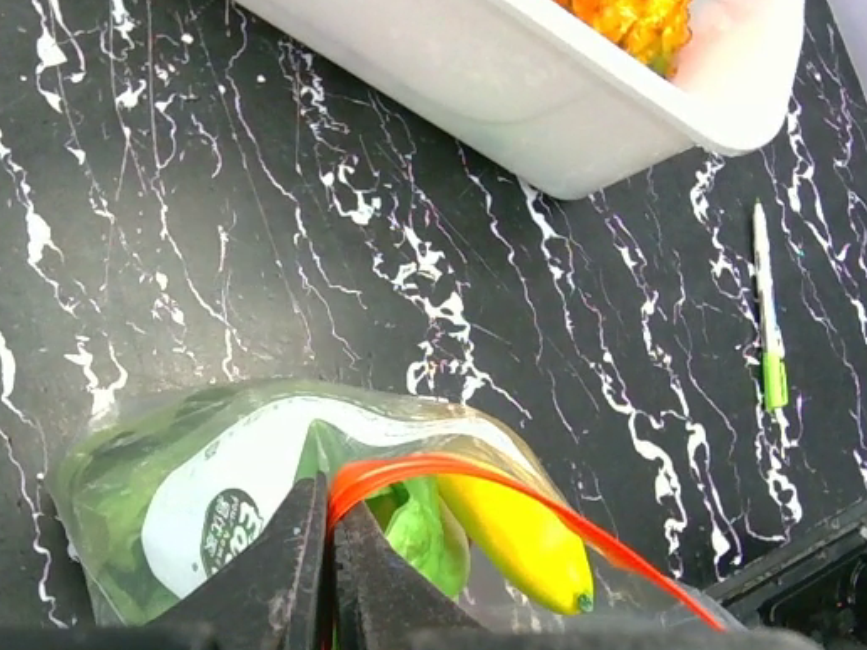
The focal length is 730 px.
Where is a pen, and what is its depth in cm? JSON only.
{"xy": [773, 351], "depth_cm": 55.1}
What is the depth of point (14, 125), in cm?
39.0
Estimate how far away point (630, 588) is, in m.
0.479
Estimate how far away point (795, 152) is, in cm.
60.5
